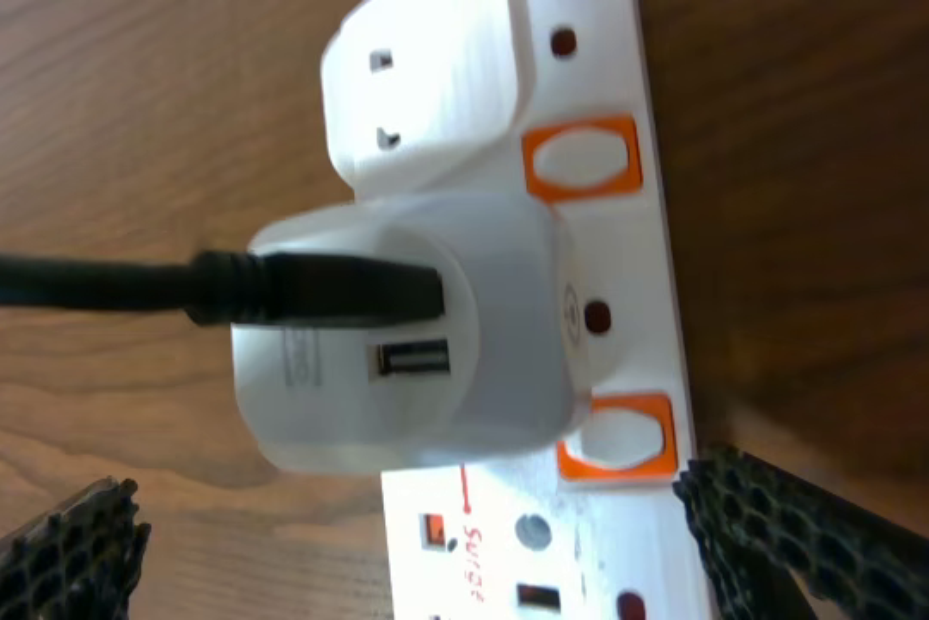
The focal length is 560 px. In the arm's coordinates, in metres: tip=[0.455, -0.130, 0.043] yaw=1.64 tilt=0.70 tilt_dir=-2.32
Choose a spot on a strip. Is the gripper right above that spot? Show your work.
Strip: pixel (568, 560)
Spot straight below the gripper: (459, 477)
Error right in the image ≈ 0.023 m
Error up in the image ≈ -0.014 m
Image right, in the arm's axes = (cos(yaw), sin(yaw)) = (cos(1.64), sin(1.64)) = (-0.069, 0.998)
Image up, in the arm's axes = (-sin(yaw), cos(yaw)) = (-0.998, -0.069)
Move = error right × image right + error up × image up = 0.023 × (-0.069, 0.998) + (-0.014) × (-0.998, -0.069) = (0.012, 0.024) m
Target = tip + move = (0.455, -0.130) + (0.012, 0.024) = (0.467, -0.106) m
Distance to move = √(0.012² + 0.024²) = 0.027 m
Lined up (within 0.02 m)? 0.027 ≥ 0.02, so no
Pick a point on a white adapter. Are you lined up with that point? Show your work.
White adapter: pixel (413, 372)
Spot straight below the gripper: (459, 477)
Error right in the image ≈ 0.007 m, ignoring height (the point only appears left of the landing spot because of the viewpoint)
Error up in the image ≈ 0.025 m
Image right, in the arm's axes = (cos(yaw), sin(yaw)) = (cos(1.64), sin(1.64)) = (-0.069, 0.998)
Image up, in the arm's axes = (-sin(yaw), cos(yaw)) = (-0.998, -0.069)
Move = error right × image right + error up × image up = 0.007 × (-0.069, 0.998) + 0.025 × (-0.998, -0.069) = (-0.025, 0.005) m
Target = tip + move = (0.455, -0.130) + (-0.025, 0.005) = (0.430, -0.125) m
Distance to move = √((-0.025)² + 0.005²) = 0.025 m
Lined up (within 0.02 m)? 0.025 ≥ 0.02, so no
